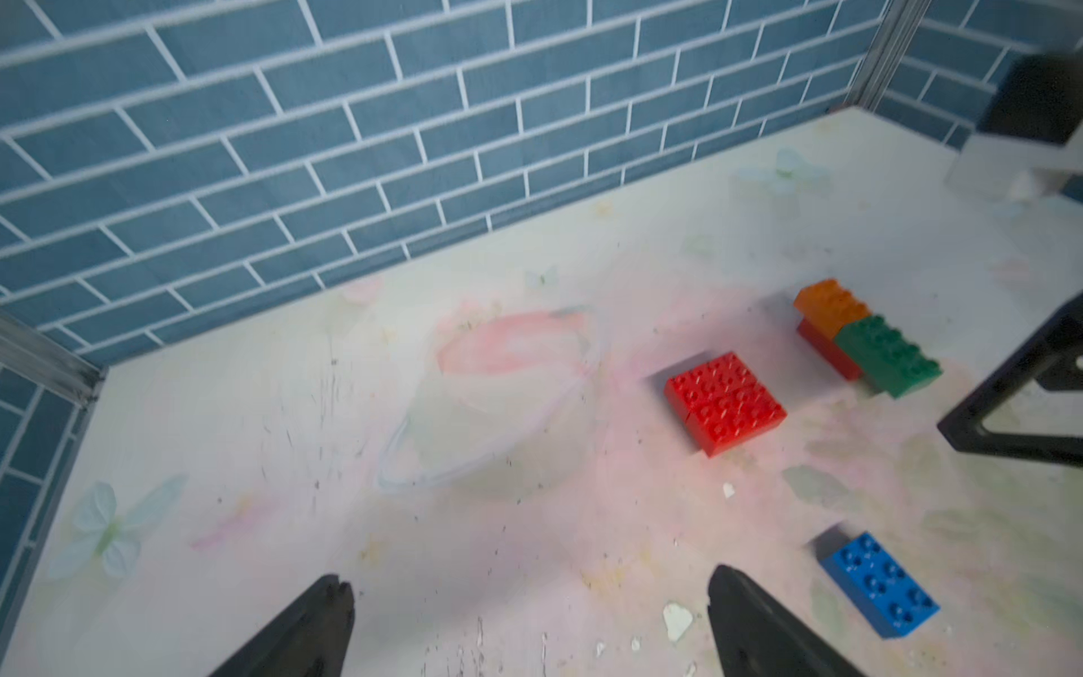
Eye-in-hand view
Query: Direction check: does moving the small blue brick seen at (893, 602) to the light blue brick seen at (223, 104) mean going left or right in the image?
Result: Left
Query: From the camera's view, to reach the green brick seen at (889, 358), which way must the light blue brick seen at (223, 104) travel horizontally?
Result: Right
Query: Thinking about the light blue brick seen at (223, 104), would the small blue brick seen at (893, 602) need to go farther away from the camera or closer to the camera to end up in the same spot?
Result: Farther
Query: Is the long red studded plastic brick seen at (723, 405) to the left or right of the light blue brick seen at (223, 104) in the image?
Result: Right
Query: Tell me whether the light blue brick seen at (223, 104) needs to go down or up in the image to reach the small blue brick seen at (893, 602).
Result: Down
Query: In terms of width, is the long red studded plastic brick seen at (723, 405) smaller than 1 inch?
Result: No
